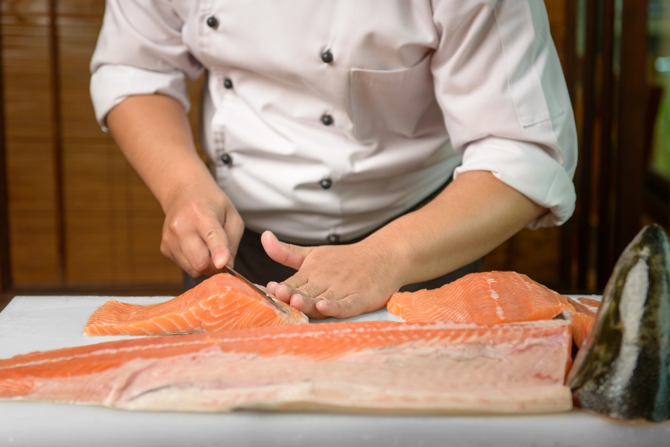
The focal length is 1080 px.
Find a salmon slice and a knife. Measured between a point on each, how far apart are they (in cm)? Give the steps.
Salmon slice: pixel (194, 311), depth ≈ 118.7 cm
Knife: pixel (261, 291), depth ≈ 122.6 cm
Gap across the image ≈ 7.4 cm
Depth gap = 122.6 − 118.7 = 3.9 cm
Straight-line distance = √(gap across the image² + depth gap²) = √(7.4² + 3.9²) = 8.4 cm
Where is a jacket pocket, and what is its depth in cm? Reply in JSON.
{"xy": [393, 101], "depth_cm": 142.8}
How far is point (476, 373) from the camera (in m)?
1.062
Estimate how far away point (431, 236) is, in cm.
131.4
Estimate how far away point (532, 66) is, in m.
1.352
